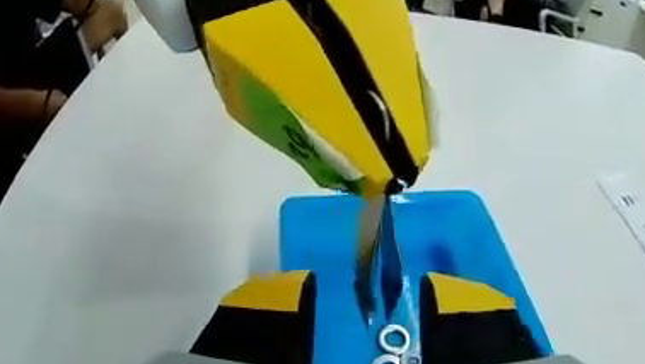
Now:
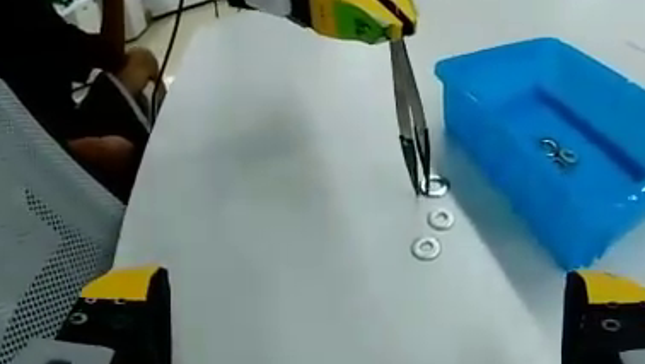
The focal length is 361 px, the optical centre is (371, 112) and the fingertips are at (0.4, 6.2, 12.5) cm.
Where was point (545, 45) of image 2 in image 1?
[465, 199]
